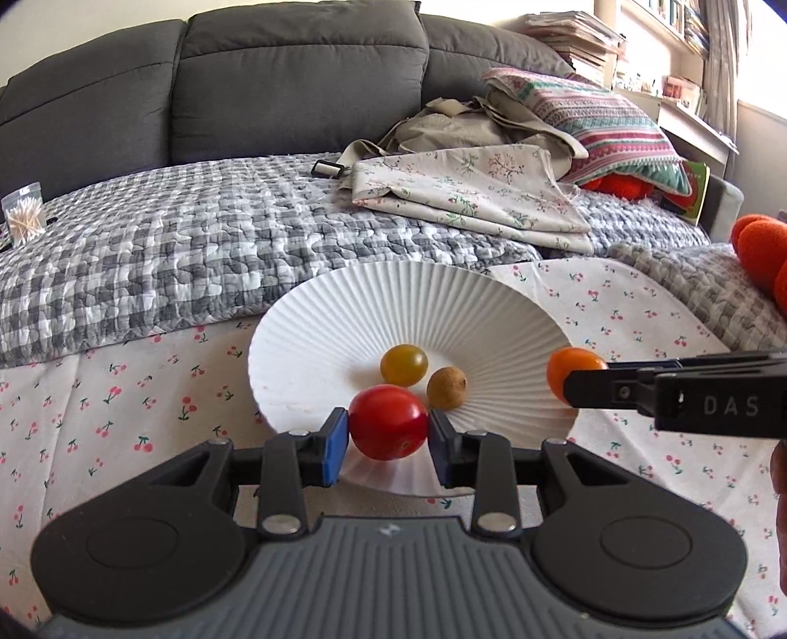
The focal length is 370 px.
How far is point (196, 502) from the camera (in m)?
0.061
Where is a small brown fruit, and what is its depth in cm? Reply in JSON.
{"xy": [447, 388], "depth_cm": 21.9}
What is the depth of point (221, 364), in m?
0.256
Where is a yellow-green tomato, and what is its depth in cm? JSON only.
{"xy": [403, 364], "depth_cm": 23.7}
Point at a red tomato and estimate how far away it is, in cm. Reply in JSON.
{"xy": [388, 422], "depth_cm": 14.1}
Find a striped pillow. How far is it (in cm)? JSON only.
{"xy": [590, 118], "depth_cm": 51.0}
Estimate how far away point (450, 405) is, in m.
0.223
